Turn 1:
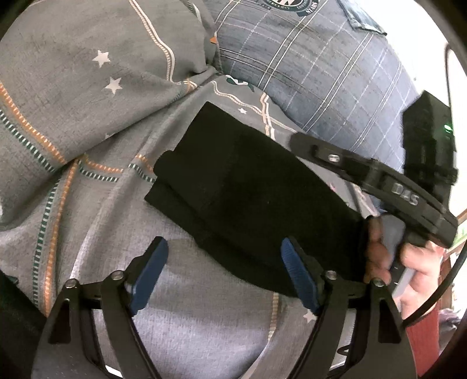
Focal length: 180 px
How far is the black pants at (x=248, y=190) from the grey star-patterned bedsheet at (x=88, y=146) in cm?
13.1
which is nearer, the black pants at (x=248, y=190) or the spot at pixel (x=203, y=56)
black pants at (x=248, y=190)
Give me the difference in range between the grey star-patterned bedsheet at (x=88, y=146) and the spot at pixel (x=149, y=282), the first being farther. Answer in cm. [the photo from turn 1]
2.3
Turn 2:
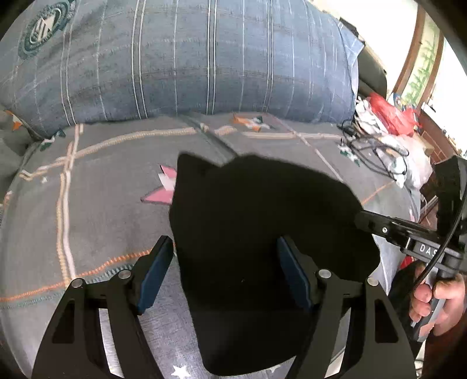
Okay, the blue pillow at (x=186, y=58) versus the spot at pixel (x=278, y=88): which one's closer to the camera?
blue pillow at (x=186, y=58)
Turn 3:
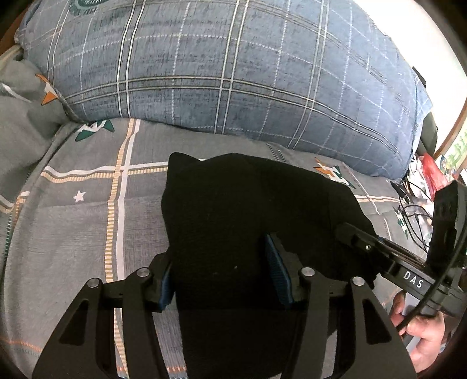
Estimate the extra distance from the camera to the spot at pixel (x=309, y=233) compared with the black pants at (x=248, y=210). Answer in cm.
2.4
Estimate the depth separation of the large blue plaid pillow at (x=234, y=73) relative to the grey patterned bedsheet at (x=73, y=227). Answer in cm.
10.7
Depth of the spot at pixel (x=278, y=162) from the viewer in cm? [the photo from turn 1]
16.9
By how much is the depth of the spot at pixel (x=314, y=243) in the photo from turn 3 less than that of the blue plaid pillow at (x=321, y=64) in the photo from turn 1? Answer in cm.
16.1
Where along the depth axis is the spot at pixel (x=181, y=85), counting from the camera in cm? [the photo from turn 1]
20.6
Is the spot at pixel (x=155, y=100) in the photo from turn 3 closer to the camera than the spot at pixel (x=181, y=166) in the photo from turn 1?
no
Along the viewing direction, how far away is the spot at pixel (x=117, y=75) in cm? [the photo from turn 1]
11.2
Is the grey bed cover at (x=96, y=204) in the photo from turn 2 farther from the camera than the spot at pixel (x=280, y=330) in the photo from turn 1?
yes
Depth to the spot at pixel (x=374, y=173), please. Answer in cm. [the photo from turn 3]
42.2
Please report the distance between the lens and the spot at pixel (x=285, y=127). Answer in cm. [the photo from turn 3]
30.0
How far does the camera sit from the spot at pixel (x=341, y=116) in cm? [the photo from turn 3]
29.3
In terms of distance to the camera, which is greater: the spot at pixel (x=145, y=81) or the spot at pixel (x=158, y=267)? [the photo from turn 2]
spot at pixel (x=145, y=81)
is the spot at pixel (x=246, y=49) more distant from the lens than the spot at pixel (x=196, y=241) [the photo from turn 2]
yes
